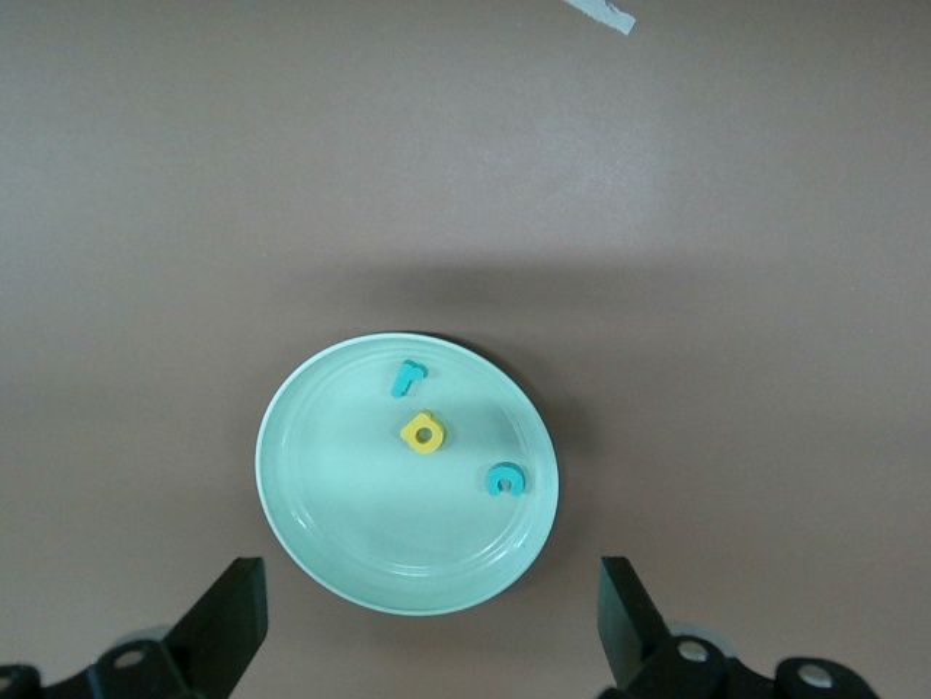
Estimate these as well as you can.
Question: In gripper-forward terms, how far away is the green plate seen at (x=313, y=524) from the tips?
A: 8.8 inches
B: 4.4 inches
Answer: A

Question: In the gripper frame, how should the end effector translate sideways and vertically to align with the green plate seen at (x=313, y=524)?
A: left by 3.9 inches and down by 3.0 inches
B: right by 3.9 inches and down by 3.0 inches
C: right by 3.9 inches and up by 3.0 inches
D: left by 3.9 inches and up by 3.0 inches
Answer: A

